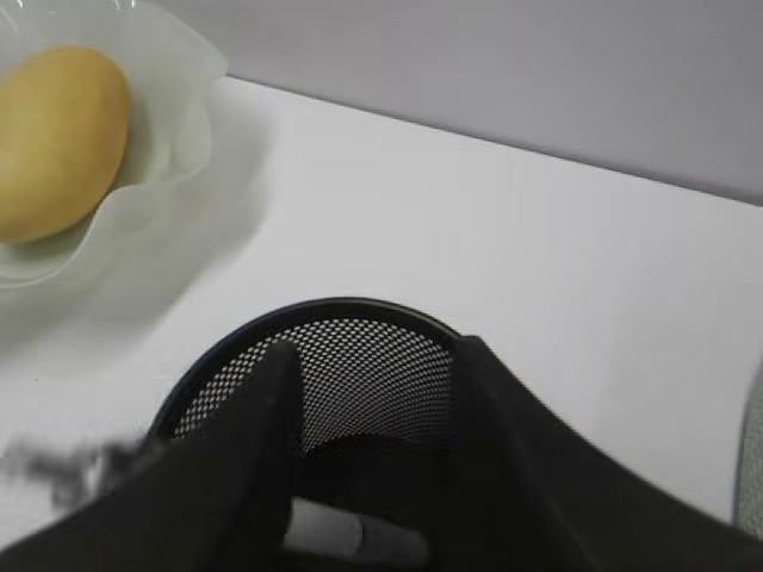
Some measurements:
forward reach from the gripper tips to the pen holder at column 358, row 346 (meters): 0.04
